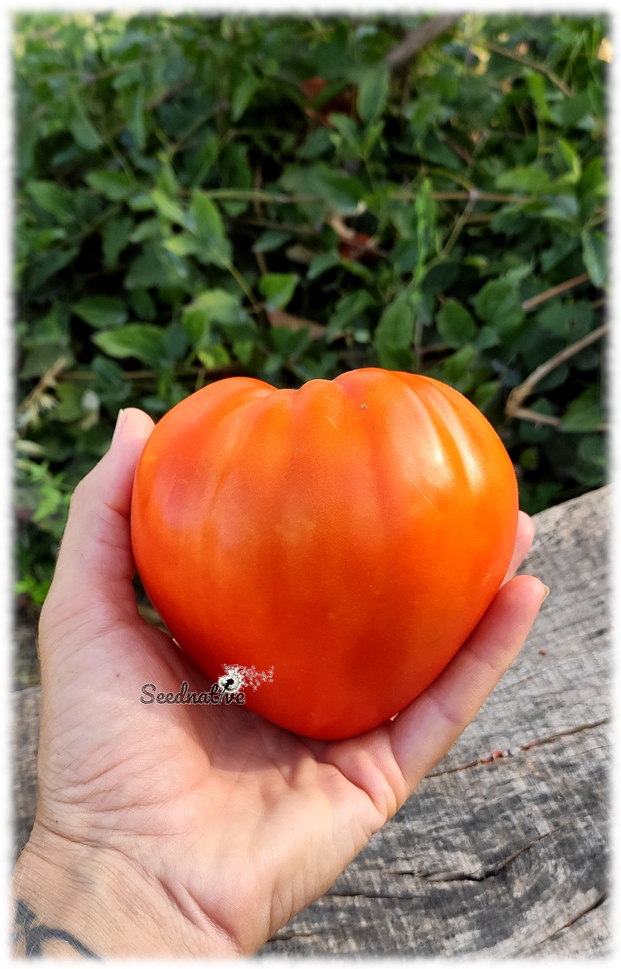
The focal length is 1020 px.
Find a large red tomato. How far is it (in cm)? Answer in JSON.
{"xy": [324, 537], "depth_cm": 25.6}
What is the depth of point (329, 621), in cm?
26.4
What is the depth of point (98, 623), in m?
0.31
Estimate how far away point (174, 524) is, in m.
0.27
